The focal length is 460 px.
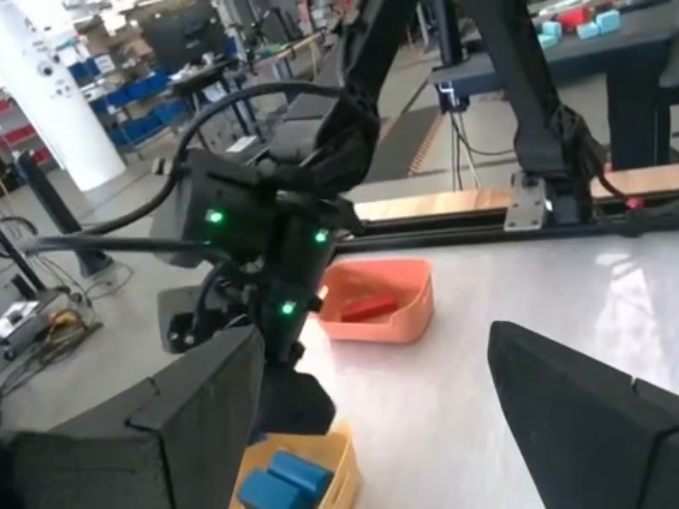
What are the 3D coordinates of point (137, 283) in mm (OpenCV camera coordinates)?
(-1333, 192, 3008)

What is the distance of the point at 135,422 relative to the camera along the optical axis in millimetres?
60

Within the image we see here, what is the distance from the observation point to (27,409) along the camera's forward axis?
2248 mm

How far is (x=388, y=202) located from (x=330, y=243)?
54.0 cm

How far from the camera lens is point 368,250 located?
754 mm

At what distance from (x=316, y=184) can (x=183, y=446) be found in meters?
0.259

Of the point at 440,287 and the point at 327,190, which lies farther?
the point at 440,287

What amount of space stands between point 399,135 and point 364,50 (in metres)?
3.393

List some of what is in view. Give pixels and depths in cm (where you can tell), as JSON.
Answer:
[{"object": "red block", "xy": [367, 303], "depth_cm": 61.1}, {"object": "orange-red tray", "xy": [403, 306]}, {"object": "blue block", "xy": [286, 474], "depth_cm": 41.2}]

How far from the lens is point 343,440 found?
404mm

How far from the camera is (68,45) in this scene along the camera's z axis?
473.7 centimetres

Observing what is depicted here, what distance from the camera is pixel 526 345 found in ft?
0.295

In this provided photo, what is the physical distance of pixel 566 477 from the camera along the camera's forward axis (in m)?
0.077

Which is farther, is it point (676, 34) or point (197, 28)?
point (197, 28)

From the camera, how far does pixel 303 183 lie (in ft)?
1.017

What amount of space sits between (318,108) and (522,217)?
1.380 ft

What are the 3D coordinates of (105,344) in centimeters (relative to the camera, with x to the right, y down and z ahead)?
(-129.6, 49.7, 250.8)

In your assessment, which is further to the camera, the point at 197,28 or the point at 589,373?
the point at 197,28
